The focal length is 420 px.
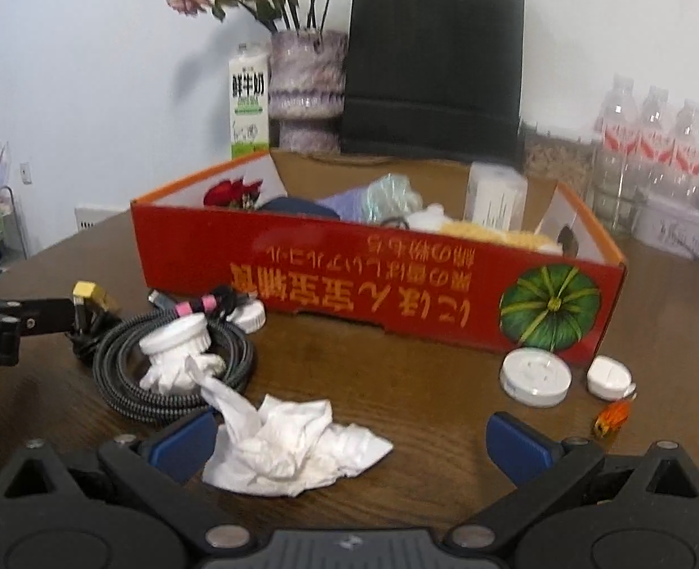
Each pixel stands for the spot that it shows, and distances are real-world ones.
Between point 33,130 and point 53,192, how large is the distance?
0.255 meters

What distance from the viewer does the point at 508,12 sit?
17.10 inches

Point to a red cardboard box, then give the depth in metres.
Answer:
(380, 281), 0.240 metres

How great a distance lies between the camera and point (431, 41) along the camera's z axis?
1.652ft

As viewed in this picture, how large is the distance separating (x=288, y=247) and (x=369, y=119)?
1.332 ft

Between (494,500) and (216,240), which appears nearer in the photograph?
(494,500)

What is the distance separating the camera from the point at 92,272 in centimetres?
34.5

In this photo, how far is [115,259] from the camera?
368 mm

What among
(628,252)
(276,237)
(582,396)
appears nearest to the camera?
(582,396)

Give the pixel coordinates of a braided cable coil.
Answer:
(120, 384)

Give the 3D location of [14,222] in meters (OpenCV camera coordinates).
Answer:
(-1.423, -0.295, 1.340)

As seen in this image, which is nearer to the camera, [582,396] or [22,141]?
[582,396]

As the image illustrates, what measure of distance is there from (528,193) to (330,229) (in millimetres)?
267

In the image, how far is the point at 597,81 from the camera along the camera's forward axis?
0.512m

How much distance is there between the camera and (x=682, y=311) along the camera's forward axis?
29.8 centimetres

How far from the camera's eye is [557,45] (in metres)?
0.514

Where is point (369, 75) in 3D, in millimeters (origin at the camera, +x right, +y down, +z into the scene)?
(28, -306, 556)

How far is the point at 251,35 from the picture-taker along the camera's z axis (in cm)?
70.9

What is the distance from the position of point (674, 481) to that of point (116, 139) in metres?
1.218
